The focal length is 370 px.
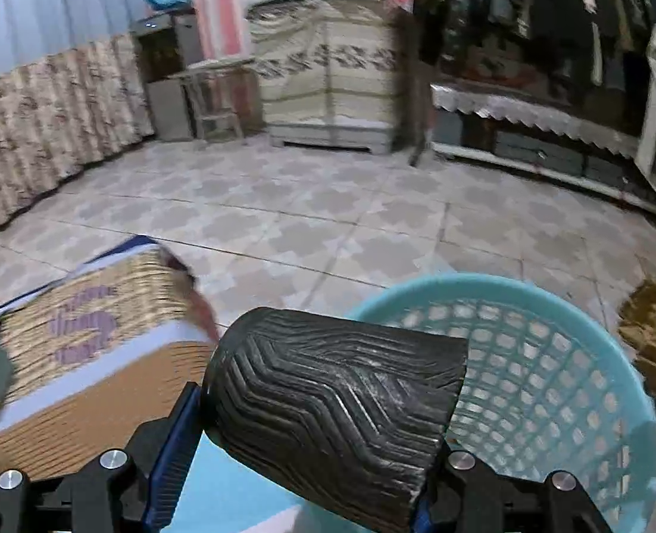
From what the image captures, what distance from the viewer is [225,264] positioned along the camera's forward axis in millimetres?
1179

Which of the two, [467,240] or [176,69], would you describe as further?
[176,69]

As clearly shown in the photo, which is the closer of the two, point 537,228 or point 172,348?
point 172,348

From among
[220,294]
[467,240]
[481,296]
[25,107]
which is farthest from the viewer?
[25,107]

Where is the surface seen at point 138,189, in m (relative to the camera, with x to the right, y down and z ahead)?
(-1.037, -0.452, 1.824)

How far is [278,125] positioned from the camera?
6.681 feet

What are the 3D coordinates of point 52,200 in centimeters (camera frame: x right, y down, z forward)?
(-177.4, -47.8, 189.2)

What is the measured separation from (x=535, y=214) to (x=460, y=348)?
5.238 feet

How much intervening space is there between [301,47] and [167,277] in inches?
70.18

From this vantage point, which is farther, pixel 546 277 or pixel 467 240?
pixel 467 240

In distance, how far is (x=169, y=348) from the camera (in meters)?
0.252

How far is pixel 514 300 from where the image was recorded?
273 millimetres

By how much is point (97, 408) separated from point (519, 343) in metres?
0.338

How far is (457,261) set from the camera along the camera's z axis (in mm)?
1149

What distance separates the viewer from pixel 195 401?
9.6cm

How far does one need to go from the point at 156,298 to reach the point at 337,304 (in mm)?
726

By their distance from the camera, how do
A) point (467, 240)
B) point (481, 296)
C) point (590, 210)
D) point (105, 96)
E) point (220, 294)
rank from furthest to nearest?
point (105, 96) → point (590, 210) → point (467, 240) → point (220, 294) → point (481, 296)

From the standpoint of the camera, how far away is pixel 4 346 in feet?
0.825

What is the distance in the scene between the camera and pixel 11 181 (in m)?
1.672

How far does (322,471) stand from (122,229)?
165.4 centimetres

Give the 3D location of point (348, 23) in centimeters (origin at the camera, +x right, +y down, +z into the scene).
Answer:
(13.7, -120.7, 154.0)

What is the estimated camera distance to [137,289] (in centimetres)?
31.3

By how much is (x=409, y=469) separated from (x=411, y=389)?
0.062 feet
